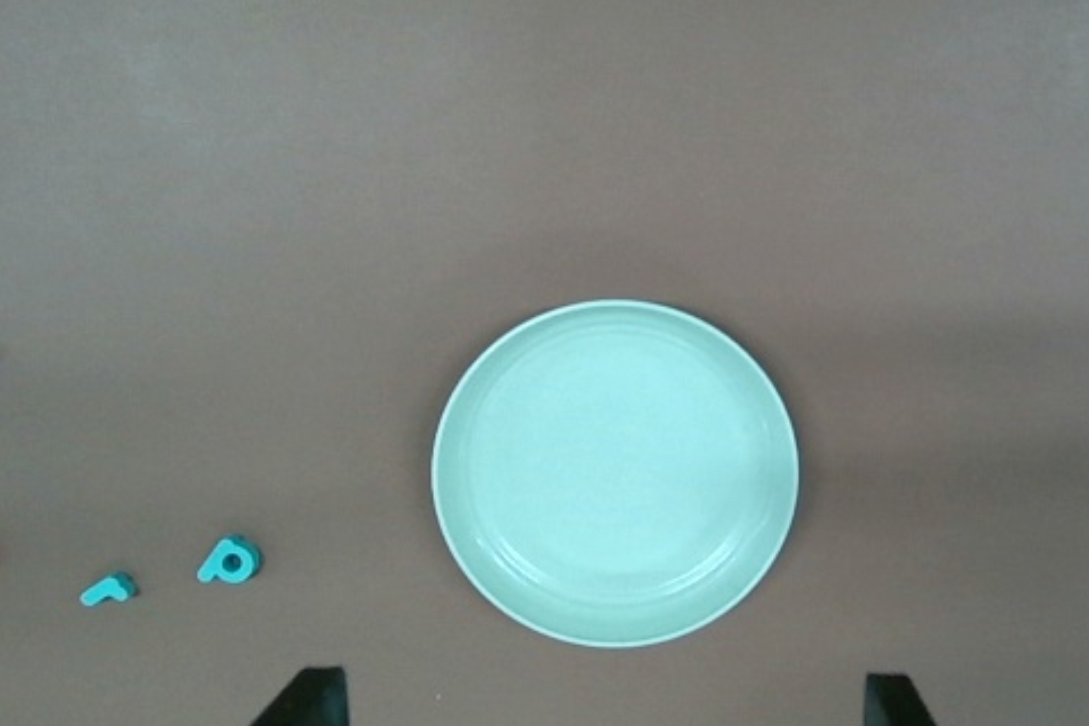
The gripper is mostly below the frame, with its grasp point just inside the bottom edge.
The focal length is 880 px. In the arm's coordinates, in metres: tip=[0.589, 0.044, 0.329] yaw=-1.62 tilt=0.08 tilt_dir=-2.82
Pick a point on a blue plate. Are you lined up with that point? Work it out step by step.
Blue plate: pixel (613, 473)
Where the gripper would land: (630, 370)
Error right in the image ≈ -0.011 m
Error up in the image ≈ -0.060 m
Image right, in the arm's axes = (cos(yaw), sin(yaw)) = (cos(-1.62), sin(-1.62)) = (-0.049, -0.999)
Image up, in the arm's axes = (-sin(yaw), cos(yaw)) = (0.999, -0.049)
Move = error right · image right + error up · image up = -0.011 · (-0.049, -0.999) + (-0.060) · (0.999, -0.049) = (-0.059, 0.014) m
Target = tip + move = (0.589, 0.044) + (-0.059, 0.014) = (0.530, 0.058) m
Distance to move = √((-0.059)² + 0.014²) = 0.061 m
Lined up (within 0.02 m)? 0.061 ≥ 0.02, so no
